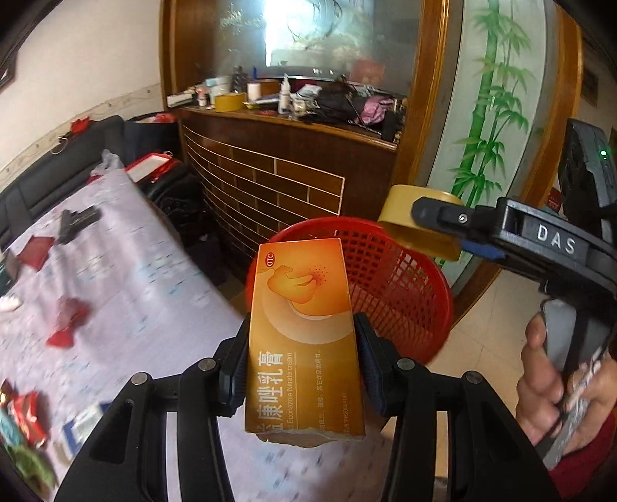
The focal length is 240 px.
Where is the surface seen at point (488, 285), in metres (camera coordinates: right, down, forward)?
(0.386, 0.061, 0.397)

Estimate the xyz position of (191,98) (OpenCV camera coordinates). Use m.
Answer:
(-0.495, -0.679, 0.760)

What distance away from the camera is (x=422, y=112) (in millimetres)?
327

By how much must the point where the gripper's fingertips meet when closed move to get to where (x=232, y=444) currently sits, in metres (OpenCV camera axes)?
(-0.061, 0.118, 0.012)

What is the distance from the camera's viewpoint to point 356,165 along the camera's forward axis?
480 mm

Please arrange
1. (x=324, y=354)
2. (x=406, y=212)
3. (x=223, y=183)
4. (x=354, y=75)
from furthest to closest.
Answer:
(x=223, y=183) → (x=354, y=75) → (x=406, y=212) → (x=324, y=354)

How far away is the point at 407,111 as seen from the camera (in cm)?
34.4

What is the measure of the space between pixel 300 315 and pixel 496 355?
1382mm

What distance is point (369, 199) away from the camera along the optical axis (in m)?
0.515

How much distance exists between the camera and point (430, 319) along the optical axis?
0.225 metres

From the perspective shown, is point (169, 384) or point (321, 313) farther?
point (321, 313)

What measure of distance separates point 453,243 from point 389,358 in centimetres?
11.3

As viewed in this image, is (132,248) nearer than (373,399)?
No

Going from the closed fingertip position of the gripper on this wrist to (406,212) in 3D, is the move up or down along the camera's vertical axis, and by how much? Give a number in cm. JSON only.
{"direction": "up", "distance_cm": 6.4}

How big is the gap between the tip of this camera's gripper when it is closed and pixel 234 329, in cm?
12.3

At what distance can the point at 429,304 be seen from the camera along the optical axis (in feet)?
0.786

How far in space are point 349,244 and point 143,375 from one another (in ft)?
0.919

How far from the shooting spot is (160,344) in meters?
0.198

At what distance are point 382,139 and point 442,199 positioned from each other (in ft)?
1.130

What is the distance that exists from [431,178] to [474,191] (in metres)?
0.115

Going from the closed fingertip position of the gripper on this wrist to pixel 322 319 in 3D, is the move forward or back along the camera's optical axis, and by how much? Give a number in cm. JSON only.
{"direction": "back", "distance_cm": 2.9}

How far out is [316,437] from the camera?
0.072 m

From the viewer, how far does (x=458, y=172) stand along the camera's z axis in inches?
17.75

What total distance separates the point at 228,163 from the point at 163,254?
555mm

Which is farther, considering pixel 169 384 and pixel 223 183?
pixel 223 183

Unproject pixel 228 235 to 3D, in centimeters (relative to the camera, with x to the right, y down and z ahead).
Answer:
(-35.2, -9.5, 102.0)

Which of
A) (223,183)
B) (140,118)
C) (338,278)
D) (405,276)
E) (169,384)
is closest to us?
(169,384)
